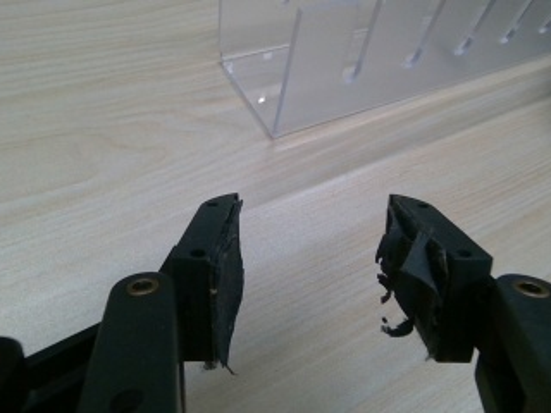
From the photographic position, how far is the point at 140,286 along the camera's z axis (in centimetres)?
7.2

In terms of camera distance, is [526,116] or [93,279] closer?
[93,279]

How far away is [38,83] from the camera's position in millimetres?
190

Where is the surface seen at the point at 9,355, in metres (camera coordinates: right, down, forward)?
(-0.040, 0.022, 0.056)

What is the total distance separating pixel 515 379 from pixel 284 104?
136 mm

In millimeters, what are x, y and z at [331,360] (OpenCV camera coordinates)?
(21, 57, 137)

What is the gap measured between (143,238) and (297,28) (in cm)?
10.1

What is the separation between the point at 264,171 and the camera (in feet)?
0.591

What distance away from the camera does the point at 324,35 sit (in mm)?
145

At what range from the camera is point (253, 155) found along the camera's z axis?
0.184m

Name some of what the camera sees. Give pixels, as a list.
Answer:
- clear acrylic rack (400,52)

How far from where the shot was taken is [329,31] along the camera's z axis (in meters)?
0.145

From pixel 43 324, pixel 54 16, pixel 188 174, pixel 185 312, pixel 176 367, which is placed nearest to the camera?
pixel 176 367

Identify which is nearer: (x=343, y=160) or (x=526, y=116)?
(x=343, y=160)

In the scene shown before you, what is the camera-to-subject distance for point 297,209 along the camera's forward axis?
171mm

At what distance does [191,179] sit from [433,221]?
113mm

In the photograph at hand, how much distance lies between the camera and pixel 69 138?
6.85 inches

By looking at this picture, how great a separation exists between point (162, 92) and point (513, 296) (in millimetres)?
185
